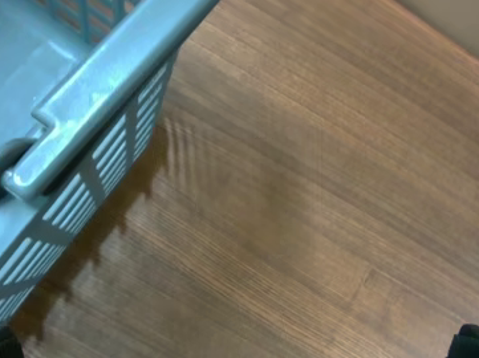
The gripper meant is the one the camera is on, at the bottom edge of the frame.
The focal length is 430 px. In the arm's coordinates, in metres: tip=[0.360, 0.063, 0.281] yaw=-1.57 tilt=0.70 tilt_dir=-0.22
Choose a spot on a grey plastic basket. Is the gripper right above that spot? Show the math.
Grey plastic basket: at (3, 55)
Going straight down, the gripper lands at: (176, 310)
Offset right in the image: about -0.157 m
Offset up in the image: about 0.212 m
Image right, in the arm's axes = (cos(yaw), sin(yaw)) = (cos(-1.57), sin(-1.57)) = (0.001, -1.000)
Image up, in the arm's axes = (-sin(yaw), cos(yaw)) = (1.000, 0.001)
Move = offset right * image right + offset up * image up = -0.157 * (0.001, -1.000) + 0.212 * (1.000, 0.001) = (0.212, 0.157) m
New position = tip + move = (0.360, 0.063) + (0.212, 0.157) = (0.572, 0.220) m
Length of the move = sqrt(0.212^2 + 0.157^2) = 0.264 m
Lined up (within 0.02 m)? 0.264 >= 0.02, so no
